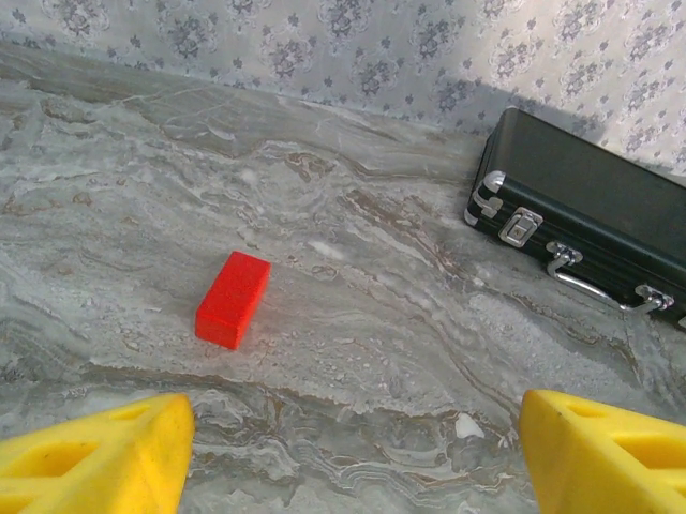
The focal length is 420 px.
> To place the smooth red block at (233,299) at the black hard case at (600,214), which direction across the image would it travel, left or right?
right
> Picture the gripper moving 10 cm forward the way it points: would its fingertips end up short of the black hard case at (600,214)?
Yes.
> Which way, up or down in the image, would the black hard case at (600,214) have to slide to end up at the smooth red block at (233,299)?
down
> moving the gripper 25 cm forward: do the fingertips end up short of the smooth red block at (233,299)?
No.
